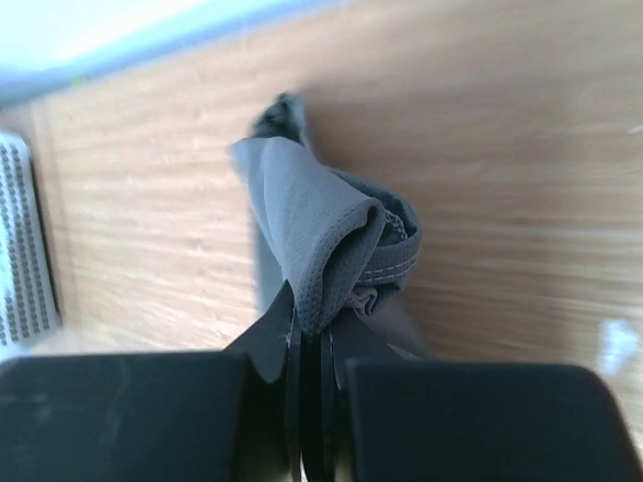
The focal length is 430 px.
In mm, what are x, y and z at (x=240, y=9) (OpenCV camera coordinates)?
(-59, -169, 308)

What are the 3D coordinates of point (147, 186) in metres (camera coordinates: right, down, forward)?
(-0.170, -0.053, 0.418)

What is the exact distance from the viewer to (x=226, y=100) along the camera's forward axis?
33.2 centimetres

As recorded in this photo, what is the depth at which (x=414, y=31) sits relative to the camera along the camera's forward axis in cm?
23.5

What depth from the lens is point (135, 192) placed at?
434mm

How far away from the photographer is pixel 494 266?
232mm

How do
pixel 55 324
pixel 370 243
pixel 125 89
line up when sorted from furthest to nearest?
pixel 55 324 → pixel 125 89 → pixel 370 243

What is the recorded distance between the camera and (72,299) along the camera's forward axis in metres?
0.572

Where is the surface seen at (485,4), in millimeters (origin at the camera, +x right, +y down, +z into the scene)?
(83, -119, 211)

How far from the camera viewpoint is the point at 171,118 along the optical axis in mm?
377

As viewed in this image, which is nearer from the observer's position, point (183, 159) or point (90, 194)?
point (183, 159)

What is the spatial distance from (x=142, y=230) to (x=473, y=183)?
1.101 ft

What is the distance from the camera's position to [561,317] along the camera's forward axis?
21.6 centimetres

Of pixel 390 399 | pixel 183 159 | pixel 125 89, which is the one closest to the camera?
pixel 390 399

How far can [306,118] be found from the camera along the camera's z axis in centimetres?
28.4

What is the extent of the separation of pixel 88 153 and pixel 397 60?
1.268ft

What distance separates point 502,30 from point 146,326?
430 mm

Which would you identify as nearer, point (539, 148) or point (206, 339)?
point (539, 148)

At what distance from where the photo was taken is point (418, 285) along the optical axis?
261 millimetres

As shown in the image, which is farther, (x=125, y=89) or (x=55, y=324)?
(x=55, y=324)

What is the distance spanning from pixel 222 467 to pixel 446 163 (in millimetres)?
222

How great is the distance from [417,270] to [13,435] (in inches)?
9.56

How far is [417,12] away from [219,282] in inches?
10.21
